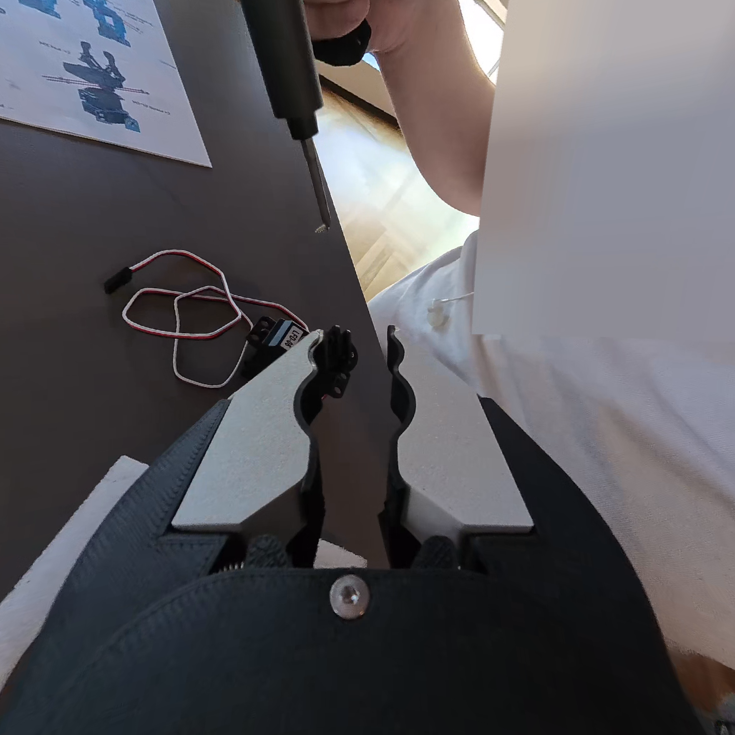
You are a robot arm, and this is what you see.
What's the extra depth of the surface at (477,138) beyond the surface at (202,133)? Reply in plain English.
The front-to-back separation from the surface at (202,133) back to the surface at (477,138) is 1.7 inches.
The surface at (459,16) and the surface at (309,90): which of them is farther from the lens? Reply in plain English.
Of the pair the surface at (459,16) and the surface at (309,90), the one farther out is the surface at (459,16).
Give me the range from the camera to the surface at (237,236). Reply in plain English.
The estimated depth of the surface at (237,236) from the camera is 8.7 inches.
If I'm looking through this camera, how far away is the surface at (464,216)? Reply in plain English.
The picture puts the surface at (464,216) at a depth of 129.7 inches.
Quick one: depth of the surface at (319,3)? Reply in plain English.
The distance between the lens and the surface at (319,3) is 6.2 inches.
